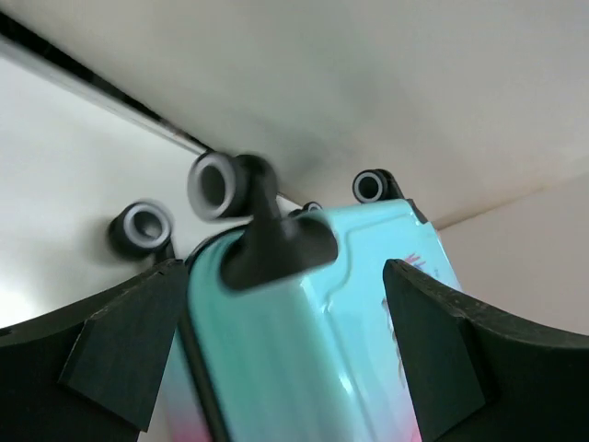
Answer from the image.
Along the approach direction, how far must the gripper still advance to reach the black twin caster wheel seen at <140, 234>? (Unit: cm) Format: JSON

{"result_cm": 13.3}

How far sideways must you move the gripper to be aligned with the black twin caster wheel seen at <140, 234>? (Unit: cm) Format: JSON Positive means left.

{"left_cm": 14.7}

